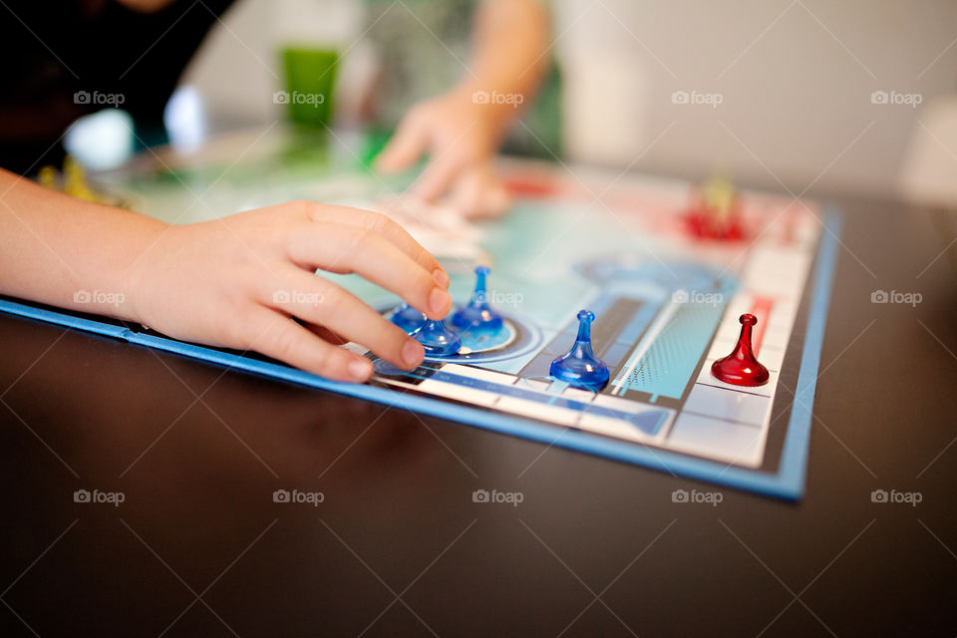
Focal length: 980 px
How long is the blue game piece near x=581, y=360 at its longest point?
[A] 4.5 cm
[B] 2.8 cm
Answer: B
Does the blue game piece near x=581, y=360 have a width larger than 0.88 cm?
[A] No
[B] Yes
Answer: B
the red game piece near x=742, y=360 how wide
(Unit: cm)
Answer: 2.0 cm
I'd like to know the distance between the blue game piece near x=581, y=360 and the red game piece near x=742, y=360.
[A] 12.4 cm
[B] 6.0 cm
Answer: B
